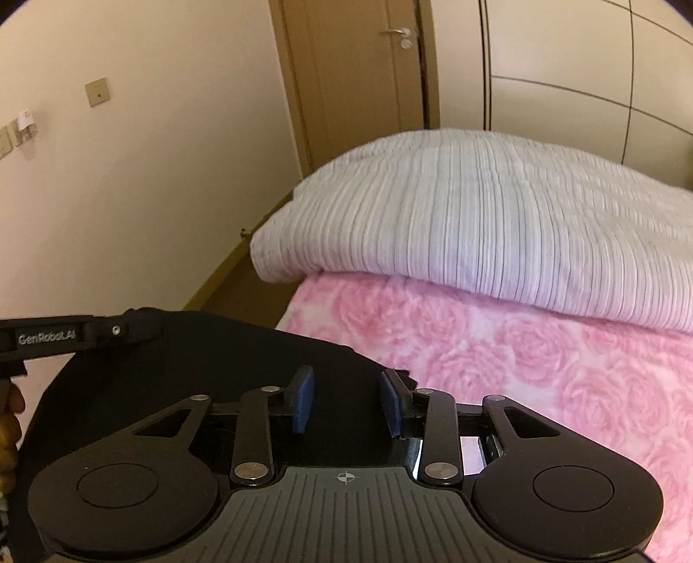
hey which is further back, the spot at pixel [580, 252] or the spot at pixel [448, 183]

the spot at pixel [448, 183]

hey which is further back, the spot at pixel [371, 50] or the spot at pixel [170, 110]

the spot at pixel [371, 50]

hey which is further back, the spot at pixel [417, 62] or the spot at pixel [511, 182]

the spot at pixel [417, 62]

